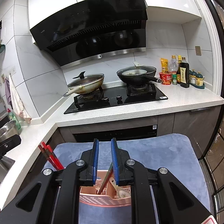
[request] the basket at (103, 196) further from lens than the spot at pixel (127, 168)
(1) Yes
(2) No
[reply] 1
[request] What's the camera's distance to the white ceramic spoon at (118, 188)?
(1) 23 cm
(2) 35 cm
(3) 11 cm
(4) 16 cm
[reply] 1
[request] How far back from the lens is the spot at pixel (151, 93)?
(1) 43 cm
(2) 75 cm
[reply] 2
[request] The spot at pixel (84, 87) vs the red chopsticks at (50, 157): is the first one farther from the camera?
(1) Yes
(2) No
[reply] 1
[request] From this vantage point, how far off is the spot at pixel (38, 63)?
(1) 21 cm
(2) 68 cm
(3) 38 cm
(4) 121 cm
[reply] 2
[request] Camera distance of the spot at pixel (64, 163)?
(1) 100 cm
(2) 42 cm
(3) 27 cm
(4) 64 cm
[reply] 2
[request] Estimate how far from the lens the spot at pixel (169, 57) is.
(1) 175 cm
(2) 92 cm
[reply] 2
